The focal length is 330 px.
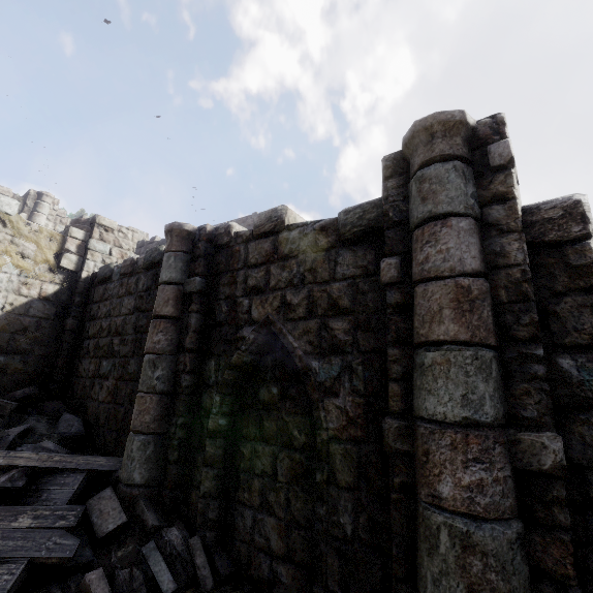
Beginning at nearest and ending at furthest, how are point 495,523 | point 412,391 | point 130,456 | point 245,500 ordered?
1. point 495,523
2. point 412,391
3. point 245,500
4. point 130,456

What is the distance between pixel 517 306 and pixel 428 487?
167 centimetres

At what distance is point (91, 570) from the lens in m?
4.03

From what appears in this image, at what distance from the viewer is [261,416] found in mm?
4844

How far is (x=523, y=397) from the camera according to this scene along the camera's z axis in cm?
269

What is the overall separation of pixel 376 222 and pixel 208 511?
458 centimetres

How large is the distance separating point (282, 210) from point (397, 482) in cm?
390

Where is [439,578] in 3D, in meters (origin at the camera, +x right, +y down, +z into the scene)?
(1.04, 2.04, 2.47)

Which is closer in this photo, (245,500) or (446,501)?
(446,501)

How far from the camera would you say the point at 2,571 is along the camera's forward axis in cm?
359

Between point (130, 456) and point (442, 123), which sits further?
point (130, 456)

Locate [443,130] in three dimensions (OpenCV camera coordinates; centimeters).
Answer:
(150, -170, 335)

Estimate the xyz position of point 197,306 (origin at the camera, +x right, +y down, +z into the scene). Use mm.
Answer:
(-1695, 160, 5645)

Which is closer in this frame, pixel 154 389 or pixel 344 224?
pixel 344 224

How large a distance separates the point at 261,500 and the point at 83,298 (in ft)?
24.7

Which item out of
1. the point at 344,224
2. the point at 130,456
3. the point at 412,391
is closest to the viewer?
the point at 412,391

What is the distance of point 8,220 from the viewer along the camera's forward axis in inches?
320

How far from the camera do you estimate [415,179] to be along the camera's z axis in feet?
11.3

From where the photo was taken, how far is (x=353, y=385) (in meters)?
3.82

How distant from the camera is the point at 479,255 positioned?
9.99ft

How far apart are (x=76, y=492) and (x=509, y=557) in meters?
5.54

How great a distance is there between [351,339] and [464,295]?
146 centimetres

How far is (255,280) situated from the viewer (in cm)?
523
